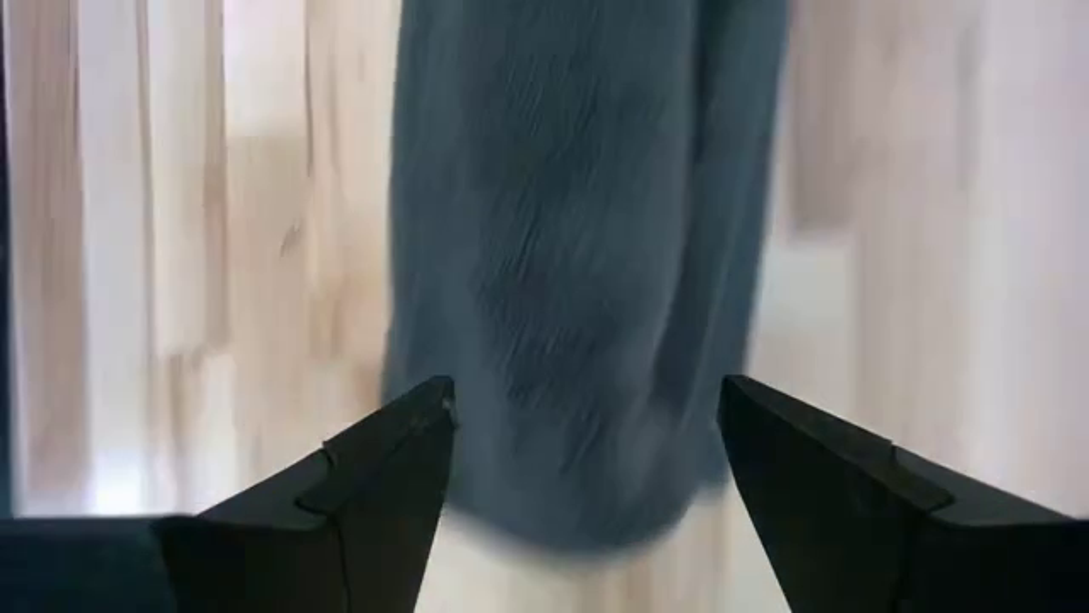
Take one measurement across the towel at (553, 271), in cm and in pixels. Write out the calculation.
Actual span ≈ 14.8 cm
Edge pixels: (391, 265), (755, 280)
Apparent span = √((755 - 391)² + (280 - 265)²) = 364 px
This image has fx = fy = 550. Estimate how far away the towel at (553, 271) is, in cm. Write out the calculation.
Distance from the camera = focal length · actual span / apparent span = 550 · 14.8 / 364 = 22.4 cm
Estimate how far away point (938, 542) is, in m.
0.056
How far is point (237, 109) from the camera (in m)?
0.256
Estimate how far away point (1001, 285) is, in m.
0.189
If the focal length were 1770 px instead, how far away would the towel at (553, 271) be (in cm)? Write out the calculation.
Distance from the camera = focal length · actual span / apparent span = 1770 · 14.8 / 364 = 72.0 cm
